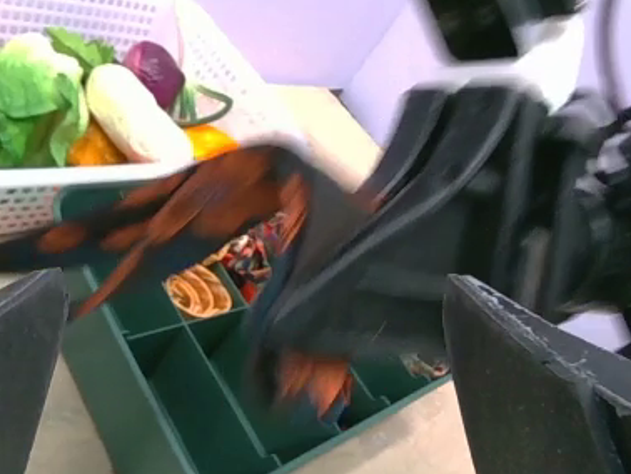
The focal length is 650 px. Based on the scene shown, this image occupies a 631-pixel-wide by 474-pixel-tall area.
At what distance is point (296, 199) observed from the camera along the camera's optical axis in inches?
8.12

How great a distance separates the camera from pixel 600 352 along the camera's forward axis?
100 millimetres

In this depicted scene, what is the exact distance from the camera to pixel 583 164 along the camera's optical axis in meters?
0.23

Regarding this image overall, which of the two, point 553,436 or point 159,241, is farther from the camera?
point 159,241

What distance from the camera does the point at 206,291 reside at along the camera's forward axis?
49.3cm

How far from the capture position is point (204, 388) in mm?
439

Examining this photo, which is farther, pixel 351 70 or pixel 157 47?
pixel 351 70

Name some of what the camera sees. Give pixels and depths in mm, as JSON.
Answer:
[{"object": "green divider tray", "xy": [162, 441], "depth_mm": 369}]

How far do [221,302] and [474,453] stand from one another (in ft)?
1.24

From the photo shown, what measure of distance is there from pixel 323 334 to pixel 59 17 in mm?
525

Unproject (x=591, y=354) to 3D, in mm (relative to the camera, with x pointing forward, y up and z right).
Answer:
(100, -17, 41)

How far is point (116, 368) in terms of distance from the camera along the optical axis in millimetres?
396

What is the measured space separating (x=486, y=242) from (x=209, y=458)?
0.29 meters

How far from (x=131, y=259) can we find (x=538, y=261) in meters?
0.14

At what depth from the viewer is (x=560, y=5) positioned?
240 millimetres

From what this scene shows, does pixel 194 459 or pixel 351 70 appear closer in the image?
pixel 194 459

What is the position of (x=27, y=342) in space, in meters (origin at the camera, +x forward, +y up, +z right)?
(0.127, -0.021, -0.057)

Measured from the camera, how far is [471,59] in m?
0.27
